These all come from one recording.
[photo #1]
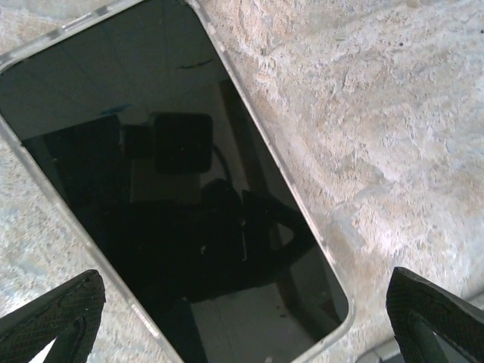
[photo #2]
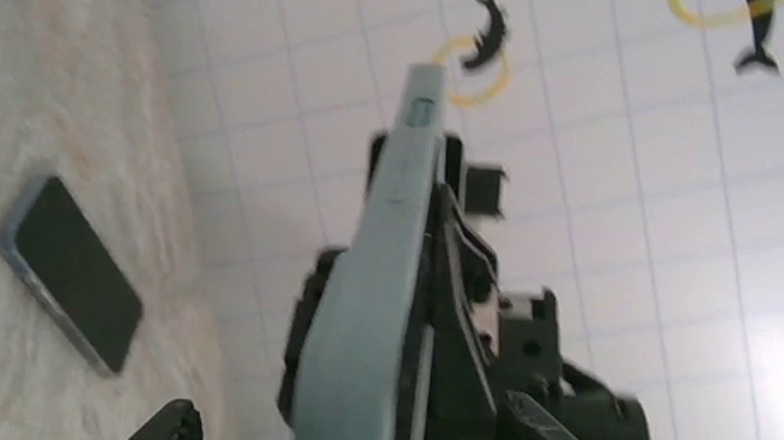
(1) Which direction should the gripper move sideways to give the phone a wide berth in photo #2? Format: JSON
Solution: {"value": "right"}
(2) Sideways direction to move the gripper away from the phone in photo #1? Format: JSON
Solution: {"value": "right"}
